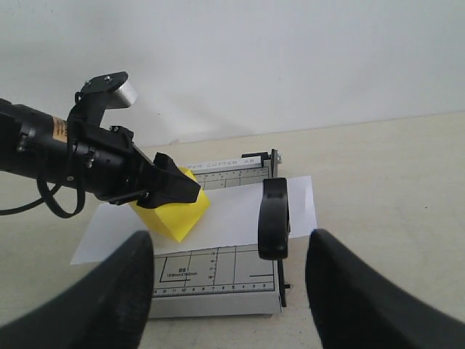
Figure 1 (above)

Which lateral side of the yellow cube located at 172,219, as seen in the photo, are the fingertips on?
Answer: right
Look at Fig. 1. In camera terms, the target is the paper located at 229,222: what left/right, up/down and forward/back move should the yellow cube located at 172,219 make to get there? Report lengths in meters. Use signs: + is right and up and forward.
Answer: [0.063, -0.009, 0.036]
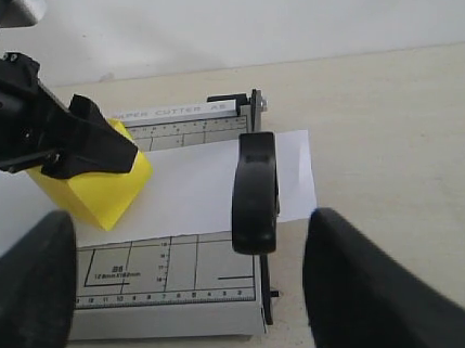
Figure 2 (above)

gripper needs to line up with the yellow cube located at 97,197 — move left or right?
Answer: left
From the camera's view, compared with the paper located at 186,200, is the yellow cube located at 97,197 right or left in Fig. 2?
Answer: left
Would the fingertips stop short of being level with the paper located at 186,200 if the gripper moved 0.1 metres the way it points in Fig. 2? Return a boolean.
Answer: true
